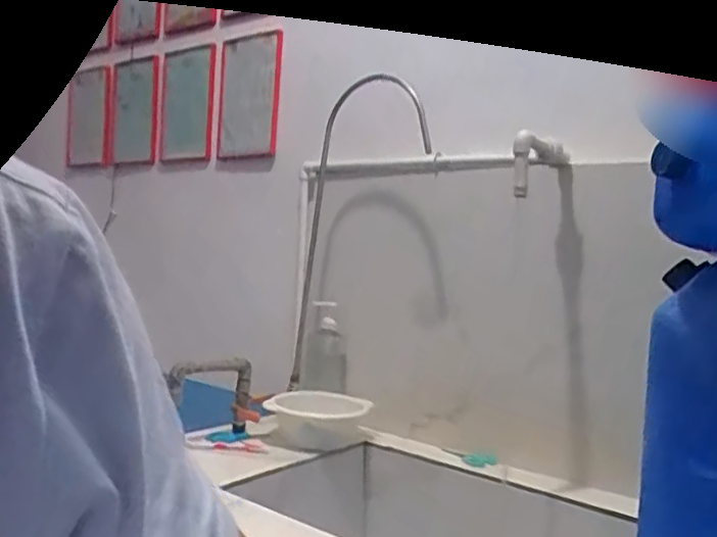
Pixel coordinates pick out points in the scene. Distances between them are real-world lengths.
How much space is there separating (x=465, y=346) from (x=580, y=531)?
0.405m

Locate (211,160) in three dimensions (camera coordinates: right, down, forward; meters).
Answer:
(-0.428, -0.315, 1.870)

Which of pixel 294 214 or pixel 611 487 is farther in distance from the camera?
pixel 294 214

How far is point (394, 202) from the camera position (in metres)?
1.476

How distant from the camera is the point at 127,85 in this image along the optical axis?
2.090 metres

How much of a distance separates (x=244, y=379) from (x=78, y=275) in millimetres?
1129

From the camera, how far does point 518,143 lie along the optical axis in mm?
1124

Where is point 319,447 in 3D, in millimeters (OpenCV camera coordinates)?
(-78, 357, 1273)

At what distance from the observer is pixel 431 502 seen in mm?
1271

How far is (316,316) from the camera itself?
153.1 centimetres

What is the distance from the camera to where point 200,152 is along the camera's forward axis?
1.918m

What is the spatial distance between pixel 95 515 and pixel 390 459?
1174 mm

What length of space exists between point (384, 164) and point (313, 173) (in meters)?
0.175

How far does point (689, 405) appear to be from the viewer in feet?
2.299

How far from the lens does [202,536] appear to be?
30.9 cm

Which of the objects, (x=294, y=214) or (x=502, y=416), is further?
(x=294, y=214)

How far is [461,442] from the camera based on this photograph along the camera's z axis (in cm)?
132.6

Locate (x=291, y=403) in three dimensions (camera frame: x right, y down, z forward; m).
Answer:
(-0.141, 0.285, 1.349)

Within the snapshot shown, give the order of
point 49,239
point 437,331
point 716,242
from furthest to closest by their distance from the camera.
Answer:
point 437,331, point 716,242, point 49,239

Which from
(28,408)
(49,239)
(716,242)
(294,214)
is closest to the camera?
(28,408)

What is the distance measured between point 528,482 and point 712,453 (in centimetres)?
53.3

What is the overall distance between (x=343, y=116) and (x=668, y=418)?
1145mm

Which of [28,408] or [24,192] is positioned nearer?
[28,408]
